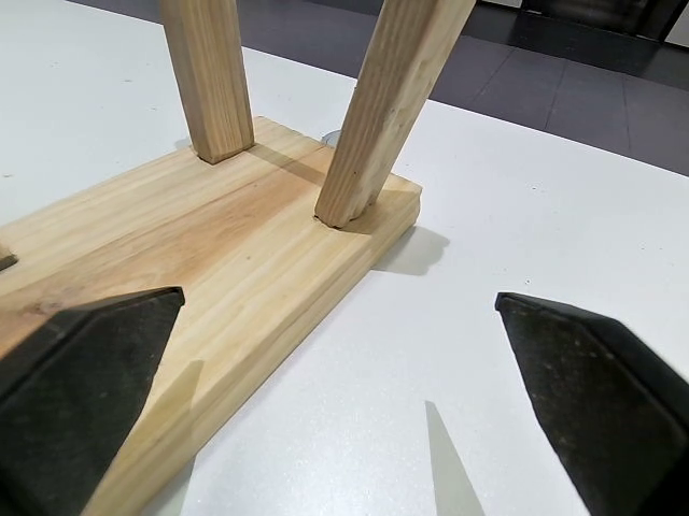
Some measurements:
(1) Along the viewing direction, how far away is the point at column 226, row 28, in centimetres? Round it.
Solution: 18 cm
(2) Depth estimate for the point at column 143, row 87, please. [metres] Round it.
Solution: 0.32 m
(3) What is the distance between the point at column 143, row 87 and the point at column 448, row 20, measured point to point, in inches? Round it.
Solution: 12 in
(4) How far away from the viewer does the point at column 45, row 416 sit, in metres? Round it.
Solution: 0.05 m
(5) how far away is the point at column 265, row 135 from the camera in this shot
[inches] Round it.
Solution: 10 in
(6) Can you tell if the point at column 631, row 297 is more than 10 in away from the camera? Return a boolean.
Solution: false
